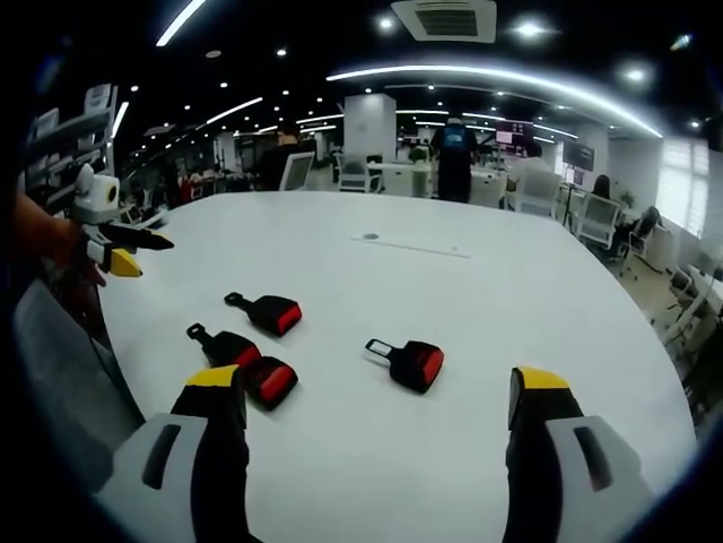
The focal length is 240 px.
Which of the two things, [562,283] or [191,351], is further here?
[562,283]

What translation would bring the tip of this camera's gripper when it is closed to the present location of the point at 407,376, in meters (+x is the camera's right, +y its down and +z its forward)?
(0.037, 0.051, 0.103)

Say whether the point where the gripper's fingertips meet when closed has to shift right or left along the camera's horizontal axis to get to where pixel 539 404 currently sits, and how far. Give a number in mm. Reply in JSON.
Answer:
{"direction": "right", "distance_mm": 64}

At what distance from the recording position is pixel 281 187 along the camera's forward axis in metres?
1.47

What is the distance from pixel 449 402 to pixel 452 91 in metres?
5.82

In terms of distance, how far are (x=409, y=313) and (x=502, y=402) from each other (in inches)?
7.28

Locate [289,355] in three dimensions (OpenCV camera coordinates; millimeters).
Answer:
(-97, 108, 271)

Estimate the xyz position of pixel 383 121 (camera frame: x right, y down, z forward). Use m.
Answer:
(0.321, -3.015, 4.276)

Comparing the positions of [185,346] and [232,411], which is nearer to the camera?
[232,411]

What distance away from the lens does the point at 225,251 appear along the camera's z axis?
0.58 m

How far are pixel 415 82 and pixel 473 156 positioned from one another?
297.4cm

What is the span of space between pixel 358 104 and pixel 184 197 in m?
4.11

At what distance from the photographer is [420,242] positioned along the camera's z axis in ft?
1.95

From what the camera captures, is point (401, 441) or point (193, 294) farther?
point (193, 294)

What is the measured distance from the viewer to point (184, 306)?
35.0 cm

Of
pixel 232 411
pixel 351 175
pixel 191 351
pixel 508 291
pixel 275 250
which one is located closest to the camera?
pixel 232 411

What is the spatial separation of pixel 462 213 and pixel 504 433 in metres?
0.84

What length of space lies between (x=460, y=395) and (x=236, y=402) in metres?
0.22

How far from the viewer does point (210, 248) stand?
60.4 centimetres

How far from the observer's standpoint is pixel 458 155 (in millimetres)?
2502

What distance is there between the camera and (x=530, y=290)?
0.38m

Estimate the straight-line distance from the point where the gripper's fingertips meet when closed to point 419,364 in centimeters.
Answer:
11.9

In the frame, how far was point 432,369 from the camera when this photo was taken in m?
0.22

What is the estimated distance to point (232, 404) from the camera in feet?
0.24

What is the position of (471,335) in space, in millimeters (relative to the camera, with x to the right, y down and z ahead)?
(141, 92, 296)

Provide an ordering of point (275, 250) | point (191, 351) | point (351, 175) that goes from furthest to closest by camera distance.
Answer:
point (351, 175)
point (275, 250)
point (191, 351)

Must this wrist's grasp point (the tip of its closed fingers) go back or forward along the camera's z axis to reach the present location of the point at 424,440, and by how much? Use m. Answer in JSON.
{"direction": "forward", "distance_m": 0.047}
